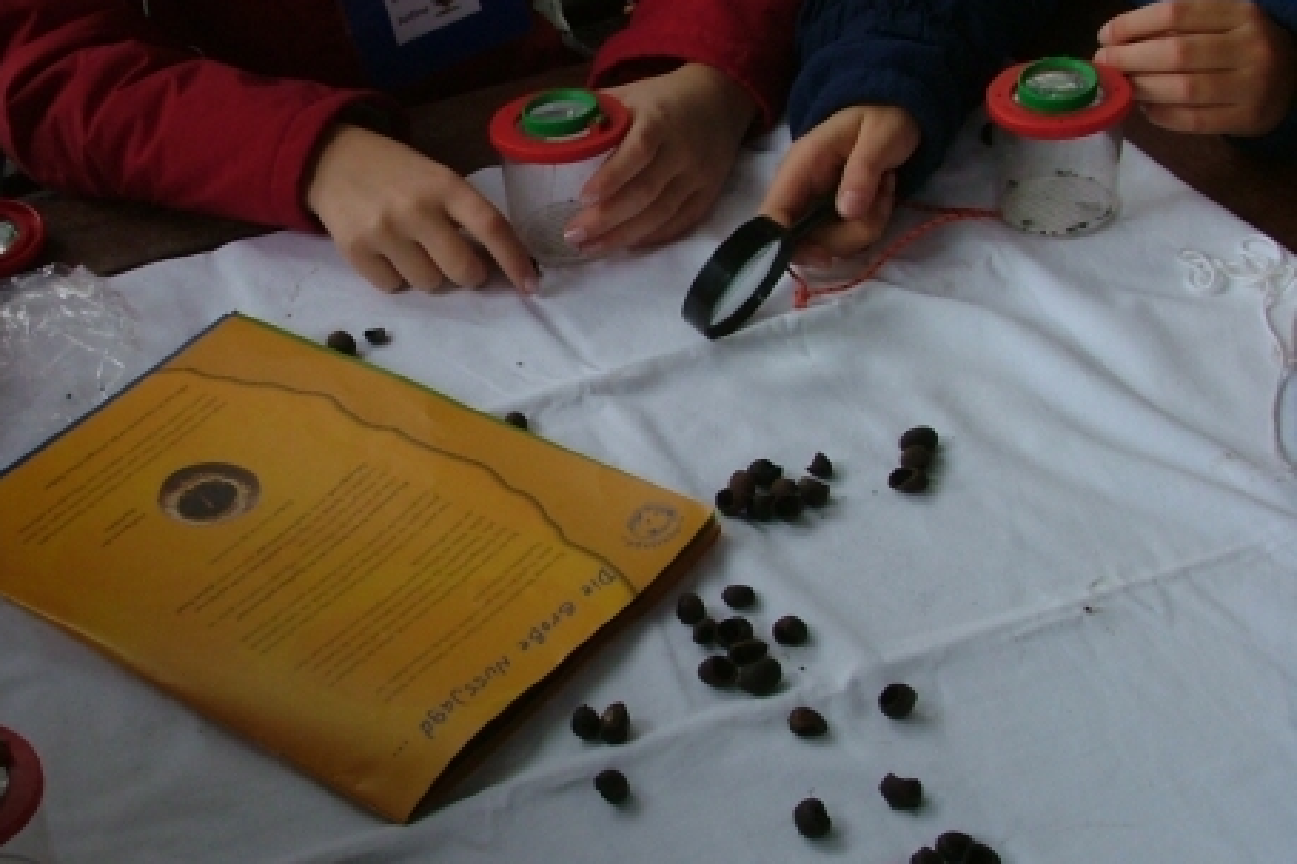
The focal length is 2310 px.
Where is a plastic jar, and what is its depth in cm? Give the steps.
Position in the image: (1058, 144)
Opposite edges: (1056, 235), (1061, 58)
Size in the image = sqrt((1061 - 1056)**2 + (235 - 58)**2) = 177 px
Actual size ~ 7.4 cm
Depth = focal length * actual size / size in the image = 2310 * 7.4 / 177 = 96.6 cm
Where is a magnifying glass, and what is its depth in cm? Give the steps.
Position in the image: (748, 272)
Opposite edges: (688, 323), (830, 198)
Size in the image = sqrt((830 - 688)**2 + (323 - 198)**2) = 189 px
Actual size ~ 7.8 cm
Depth = focal length * actual size / size in the image = 2310 * 7.8 / 189 = 95.3 cm
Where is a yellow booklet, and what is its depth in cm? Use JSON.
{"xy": [320, 554], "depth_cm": 84.6}
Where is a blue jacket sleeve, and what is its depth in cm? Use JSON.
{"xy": [922, 29], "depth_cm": 103.4}
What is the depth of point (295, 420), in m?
0.910
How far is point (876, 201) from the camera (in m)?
0.982
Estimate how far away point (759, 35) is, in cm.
108.8
